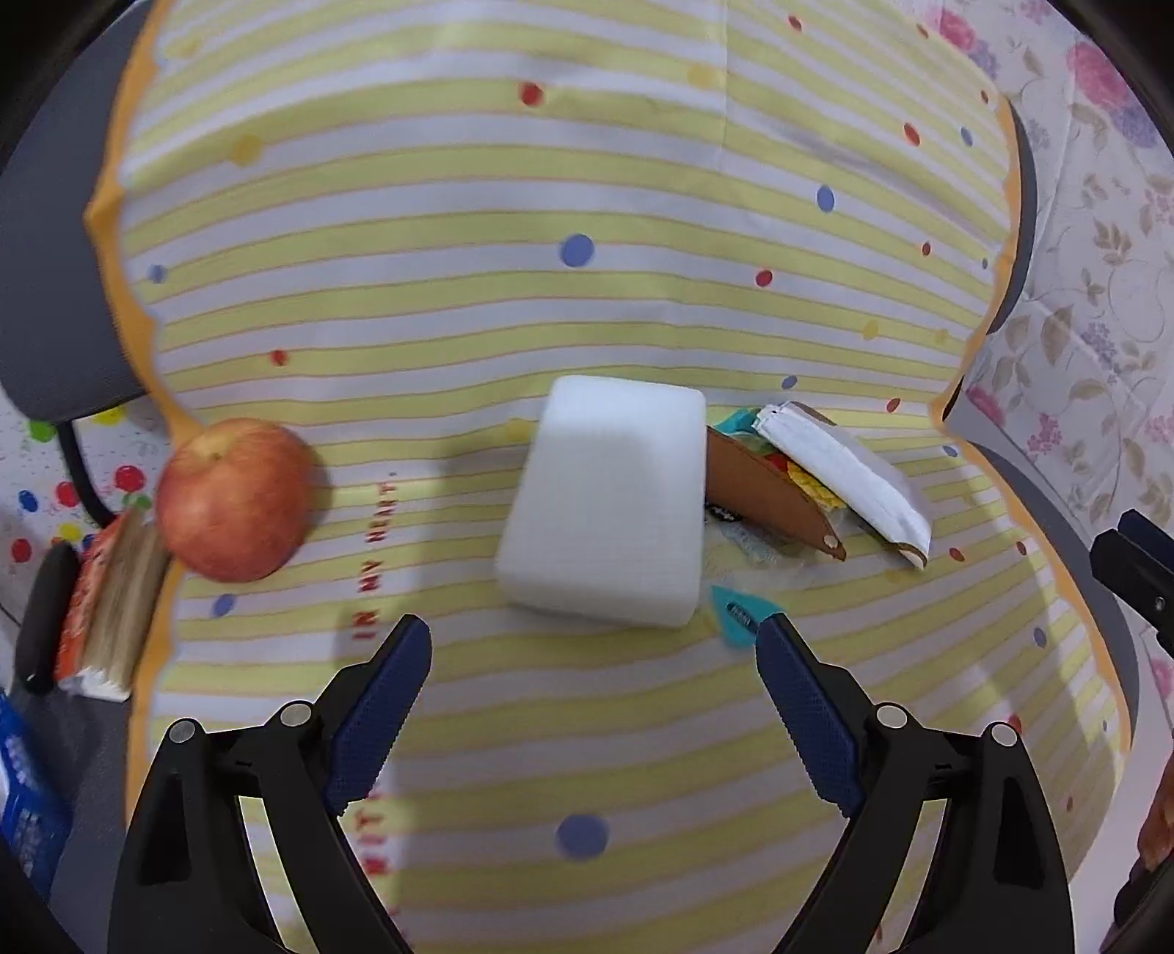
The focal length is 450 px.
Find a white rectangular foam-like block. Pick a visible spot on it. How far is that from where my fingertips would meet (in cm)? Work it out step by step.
Where the fingertips would meet: at (589, 617), depth ≈ 13.1 cm
White rectangular foam-like block: at (605, 528), depth ≈ 15.5 cm
Forward = object depth − fingertip depth = 15.5 − 13.1 = 2.4 cm
Right of the fingertips ≈ 0.5 cm
Down from the fingertips ≈ -2.5 cm
Total distance = √(forward² + right² + down²) = √(2.4² + 0.5² + (-2.5)²) = 3.5 cm
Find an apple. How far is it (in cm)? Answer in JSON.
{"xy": [234, 492], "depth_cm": 14.0}
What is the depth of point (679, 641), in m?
0.161
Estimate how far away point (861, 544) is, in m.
0.206
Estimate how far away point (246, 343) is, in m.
0.151
